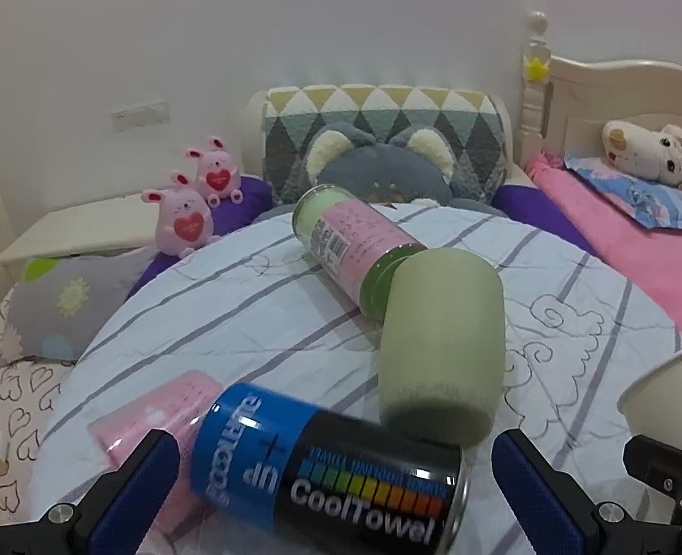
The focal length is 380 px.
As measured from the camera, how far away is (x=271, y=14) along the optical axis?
92.3 cm

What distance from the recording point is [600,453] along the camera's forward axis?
0.567 feet

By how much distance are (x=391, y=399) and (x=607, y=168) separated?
1134 mm

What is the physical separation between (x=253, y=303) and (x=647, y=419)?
0.925ft

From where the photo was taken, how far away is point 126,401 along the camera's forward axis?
0.721 feet

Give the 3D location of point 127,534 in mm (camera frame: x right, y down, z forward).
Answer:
(-51, 59, 63)

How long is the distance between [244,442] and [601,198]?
110.5cm

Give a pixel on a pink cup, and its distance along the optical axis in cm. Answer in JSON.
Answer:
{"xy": [172, 404], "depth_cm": 15.4}

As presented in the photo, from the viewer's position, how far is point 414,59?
986 millimetres

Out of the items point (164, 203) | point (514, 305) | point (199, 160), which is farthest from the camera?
point (199, 160)

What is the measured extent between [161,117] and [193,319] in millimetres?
1138

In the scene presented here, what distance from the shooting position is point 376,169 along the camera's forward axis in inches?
33.45

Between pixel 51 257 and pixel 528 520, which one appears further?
pixel 51 257

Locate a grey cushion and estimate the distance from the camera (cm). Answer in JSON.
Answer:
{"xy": [379, 165], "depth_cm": 84.9}

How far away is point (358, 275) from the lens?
0.258 meters

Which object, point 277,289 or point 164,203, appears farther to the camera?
point 164,203

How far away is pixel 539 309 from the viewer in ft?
0.937

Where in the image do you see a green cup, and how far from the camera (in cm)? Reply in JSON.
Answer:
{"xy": [440, 343], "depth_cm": 17.7}

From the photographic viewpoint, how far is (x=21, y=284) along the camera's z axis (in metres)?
0.880

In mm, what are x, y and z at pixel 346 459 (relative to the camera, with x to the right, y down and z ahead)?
(2, 67, 128)
